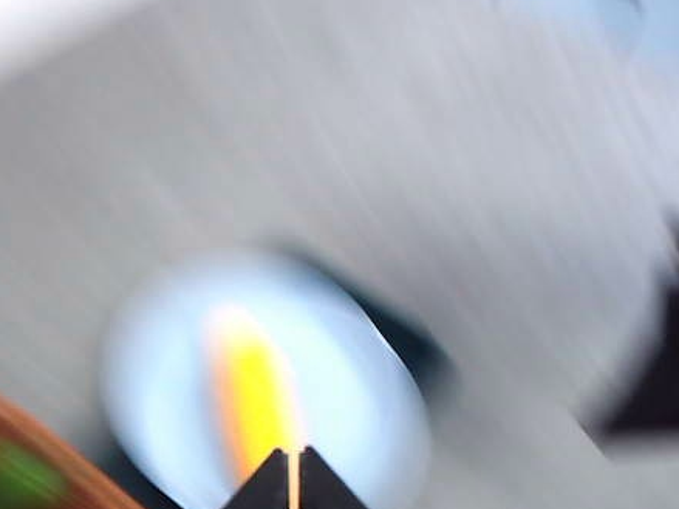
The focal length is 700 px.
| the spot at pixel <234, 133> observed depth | 28.8in |
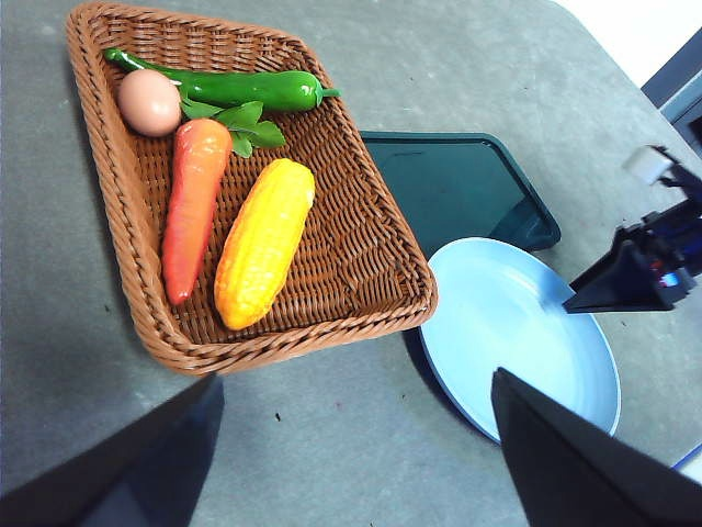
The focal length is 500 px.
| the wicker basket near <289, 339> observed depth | 10.9in |
